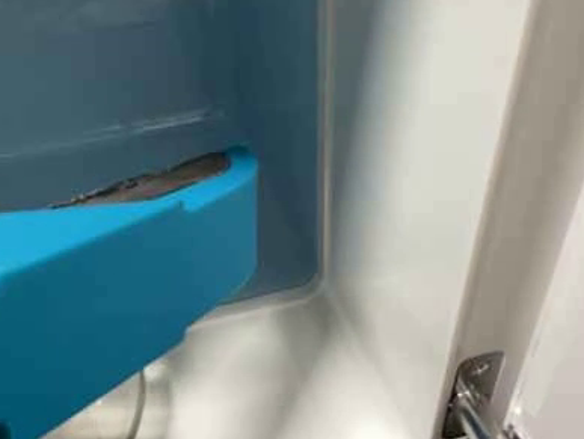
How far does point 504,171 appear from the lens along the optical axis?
0.424 ft

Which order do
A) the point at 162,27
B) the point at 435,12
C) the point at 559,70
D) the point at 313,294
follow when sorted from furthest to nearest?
the point at 162,27 > the point at 313,294 > the point at 435,12 > the point at 559,70

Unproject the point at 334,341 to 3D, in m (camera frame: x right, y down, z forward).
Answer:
(0.015, 0.043, 0.229)

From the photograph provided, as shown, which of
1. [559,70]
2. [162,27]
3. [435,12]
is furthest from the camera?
[162,27]

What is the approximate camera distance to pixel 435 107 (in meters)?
0.143

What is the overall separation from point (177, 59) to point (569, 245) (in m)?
0.233

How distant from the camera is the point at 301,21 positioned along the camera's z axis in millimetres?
212

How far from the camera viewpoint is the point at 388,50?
0.521 ft

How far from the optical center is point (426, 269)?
0.162 metres

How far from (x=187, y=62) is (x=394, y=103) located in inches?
7.24

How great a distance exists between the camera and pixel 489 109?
12.5 centimetres

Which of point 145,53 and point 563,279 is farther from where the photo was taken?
point 145,53

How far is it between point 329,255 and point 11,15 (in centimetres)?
17.4

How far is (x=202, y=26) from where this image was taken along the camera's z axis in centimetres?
31.1

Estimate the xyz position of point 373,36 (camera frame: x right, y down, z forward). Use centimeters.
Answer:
(2.0, -4.5, 16.5)

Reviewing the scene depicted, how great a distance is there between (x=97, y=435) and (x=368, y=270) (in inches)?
3.96

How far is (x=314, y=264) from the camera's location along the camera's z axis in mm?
245

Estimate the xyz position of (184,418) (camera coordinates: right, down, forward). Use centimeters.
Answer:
(-3.5, 6.5, 20.9)

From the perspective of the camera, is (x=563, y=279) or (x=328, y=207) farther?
(x=328, y=207)

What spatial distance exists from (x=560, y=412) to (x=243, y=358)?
0.110m

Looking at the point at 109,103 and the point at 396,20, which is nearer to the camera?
the point at 396,20

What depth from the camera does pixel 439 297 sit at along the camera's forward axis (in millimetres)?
159
